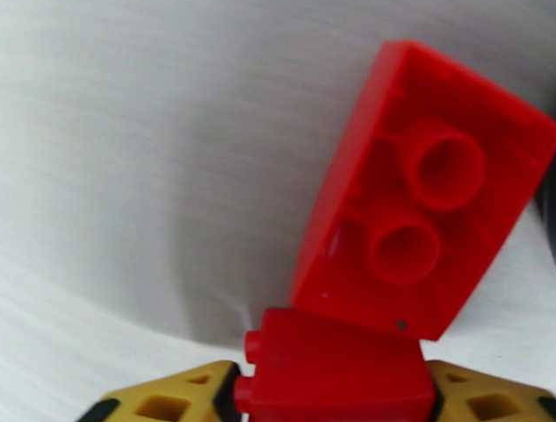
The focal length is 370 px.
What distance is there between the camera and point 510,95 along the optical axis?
48mm

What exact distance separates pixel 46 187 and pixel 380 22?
0.296 ft

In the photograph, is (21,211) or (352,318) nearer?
(352,318)

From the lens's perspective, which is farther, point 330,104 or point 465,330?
point 465,330

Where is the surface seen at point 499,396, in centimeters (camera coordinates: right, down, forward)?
(4.8, 4.2, 6.2)

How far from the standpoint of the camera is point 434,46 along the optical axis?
63 mm

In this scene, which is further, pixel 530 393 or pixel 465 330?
pixel 465 330

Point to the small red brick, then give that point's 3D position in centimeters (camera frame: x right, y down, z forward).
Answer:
(336, 389), at (1.1, 3.6, 6.8)

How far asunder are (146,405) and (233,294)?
0.122ft

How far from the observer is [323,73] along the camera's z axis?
0.068 metres

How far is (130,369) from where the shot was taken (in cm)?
11.1

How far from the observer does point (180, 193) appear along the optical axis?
0.267 feet

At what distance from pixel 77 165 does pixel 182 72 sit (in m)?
0.036

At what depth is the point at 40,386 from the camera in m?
0.130

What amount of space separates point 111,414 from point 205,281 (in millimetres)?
43

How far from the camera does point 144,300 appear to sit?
0.096 meters

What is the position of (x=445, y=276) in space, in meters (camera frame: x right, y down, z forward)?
(0.032, 0.013, 0.064)

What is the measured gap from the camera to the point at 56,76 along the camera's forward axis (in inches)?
2.81
